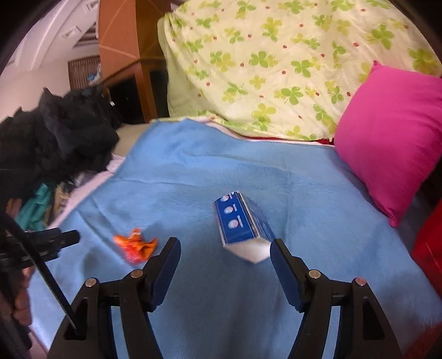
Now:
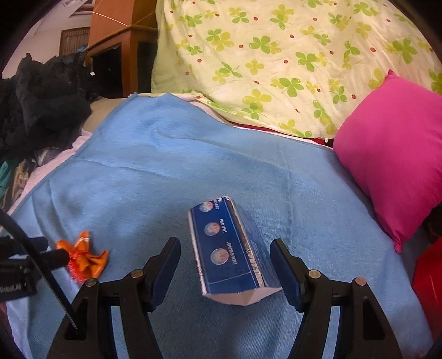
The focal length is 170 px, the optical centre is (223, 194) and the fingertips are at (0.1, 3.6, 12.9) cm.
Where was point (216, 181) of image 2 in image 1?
[233, 185]
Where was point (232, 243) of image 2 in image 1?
[240, 216]
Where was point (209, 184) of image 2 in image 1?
[228, 188]
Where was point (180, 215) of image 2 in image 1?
[209, 210]
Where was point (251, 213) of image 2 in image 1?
[258, 203]
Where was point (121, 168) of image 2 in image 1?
[158, 183]
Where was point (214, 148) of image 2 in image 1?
[230, 161]
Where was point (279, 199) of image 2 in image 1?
[281, 193]
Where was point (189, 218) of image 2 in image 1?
[214, 206]
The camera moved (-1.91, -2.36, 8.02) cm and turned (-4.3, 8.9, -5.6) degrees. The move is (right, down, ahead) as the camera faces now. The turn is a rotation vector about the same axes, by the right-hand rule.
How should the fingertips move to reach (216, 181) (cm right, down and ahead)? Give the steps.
Match in image 1: (233, 185)
Lens distortion: small
Corrected for the turn = (233, 185) rotated by (4.3, -8.9, 5.6) degrees = (208, 172)
Parallax in y = 172 - 181 = -9 px, too small to triangulate
Estimated depth: about 25.2 cm
Right of the camera = (x - centre x) * depth / focal length = (216 - 223) * 25.2 / 170 = -1.0 cm
Down from the camera = (y - centre y) * depth / focal length = (181 - 194) * 25.2 / 170 = -1.9 cm
Offset = (right, down, depth) - fingertips = (-1.0, -1.9, 25.2) - (0.1, 3.6, 12.9) = (-1.1, -5.5, 12.3) cm
If I closed now, would that point be between the fingertips? no
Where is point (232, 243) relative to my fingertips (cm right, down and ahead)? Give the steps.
Match in image 1: (240, 216)
Lens distortion: small
Corrected for the turn = (240, 216) rotated by (4.3, -8.9, 5.6) degrees = (212, 203)
Parallax in y = 203 - 243 = -40 px
Pixels from centre = 203 - 194 = 9 px
Depth = (focal length * move down - pixels from centre * move ahead) / parallax = (170 * (-2.36) - 9 * 8.02) / (-40) = (-401.2 - 72.18) / (-40) = -473.38 / (-40) = 11.8 cm
Right of the camera = (x - centre x) * depth / focal length = (232 - 223) * 11.8 / 170 = 0.6 cm
Down from the camera = (y - centre y) * depth / focal length = (243 - 194) * 11.8 / 170 = 3.4 cm
Offset = (right, down, depth) - fingertips = (0.6, 3.4, 11.8) - (0.1, 3.6, 12.9) = (0.5, -0.2, -1.1) cm
If I closed now, would that point be between the fingertips? yes
